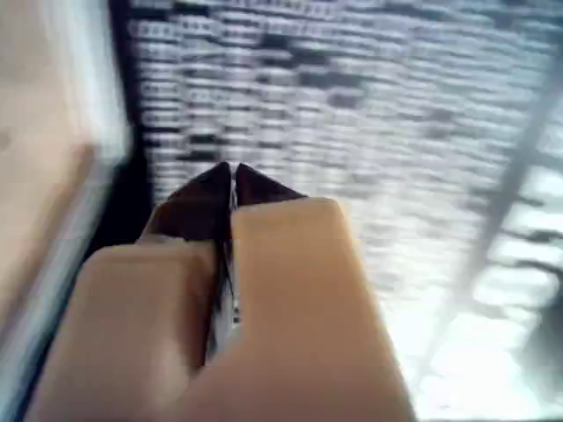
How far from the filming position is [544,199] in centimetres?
65.3

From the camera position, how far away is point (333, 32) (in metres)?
0.50

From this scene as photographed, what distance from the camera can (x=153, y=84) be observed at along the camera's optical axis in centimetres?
53.5

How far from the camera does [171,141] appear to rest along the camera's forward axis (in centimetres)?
58.5

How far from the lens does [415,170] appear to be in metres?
0.62

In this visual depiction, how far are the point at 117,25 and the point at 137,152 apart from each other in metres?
0.16

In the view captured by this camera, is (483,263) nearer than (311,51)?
No

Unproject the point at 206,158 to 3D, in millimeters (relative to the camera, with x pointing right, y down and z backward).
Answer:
(-108, -94, -604)

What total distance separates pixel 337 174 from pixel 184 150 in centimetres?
20.9

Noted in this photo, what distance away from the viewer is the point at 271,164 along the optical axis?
0.61 m

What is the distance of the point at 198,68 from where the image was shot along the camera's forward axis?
52.4 cm

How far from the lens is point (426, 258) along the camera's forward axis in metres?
0.72

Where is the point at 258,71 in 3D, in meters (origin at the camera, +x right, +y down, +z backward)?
(-0.034, -0.185, -0.529)

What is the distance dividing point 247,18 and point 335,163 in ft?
0.71

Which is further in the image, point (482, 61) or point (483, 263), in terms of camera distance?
point (483, 263)

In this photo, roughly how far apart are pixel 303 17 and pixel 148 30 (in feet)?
0.57

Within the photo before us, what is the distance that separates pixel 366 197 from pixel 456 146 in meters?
0.14

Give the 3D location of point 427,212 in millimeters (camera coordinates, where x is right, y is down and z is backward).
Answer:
(208, -24, -665)

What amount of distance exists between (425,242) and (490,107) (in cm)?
22.6

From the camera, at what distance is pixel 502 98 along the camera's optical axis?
55.7 centimetres
